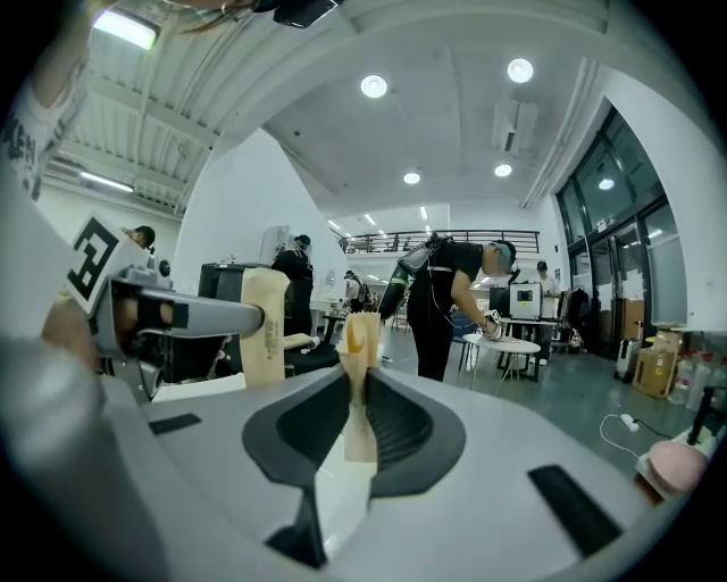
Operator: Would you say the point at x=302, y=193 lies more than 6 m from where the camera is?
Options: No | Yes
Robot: No
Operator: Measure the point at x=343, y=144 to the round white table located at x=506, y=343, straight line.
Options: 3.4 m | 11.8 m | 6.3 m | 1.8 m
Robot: 6.3 m
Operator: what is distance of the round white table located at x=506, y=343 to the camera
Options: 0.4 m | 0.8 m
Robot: 0.8 m
